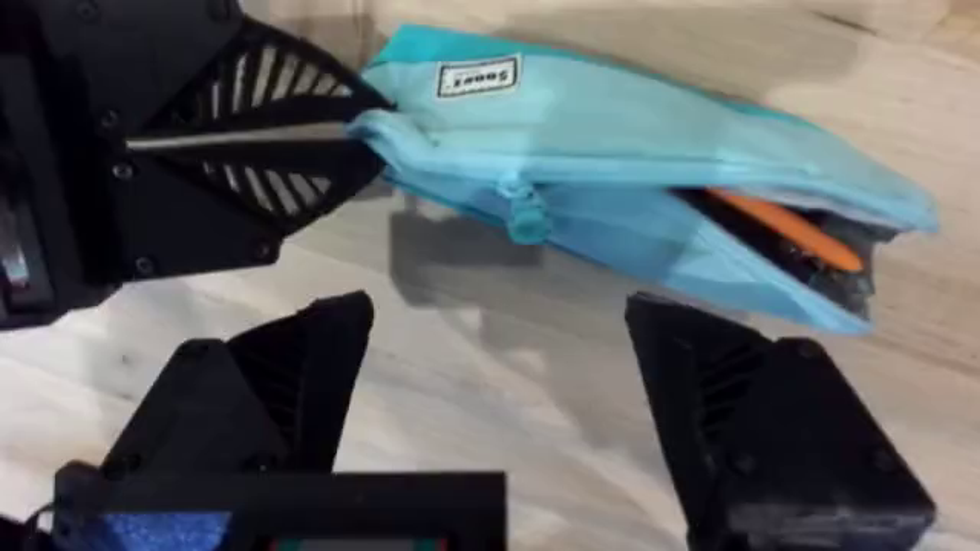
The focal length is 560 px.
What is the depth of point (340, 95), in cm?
20.3
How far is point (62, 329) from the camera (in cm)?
35.2
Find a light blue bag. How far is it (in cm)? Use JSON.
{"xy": [643, 146], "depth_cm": 18.0}
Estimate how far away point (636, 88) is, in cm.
20.6
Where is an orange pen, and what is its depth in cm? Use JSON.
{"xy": [781, 230], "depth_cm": 22.5}
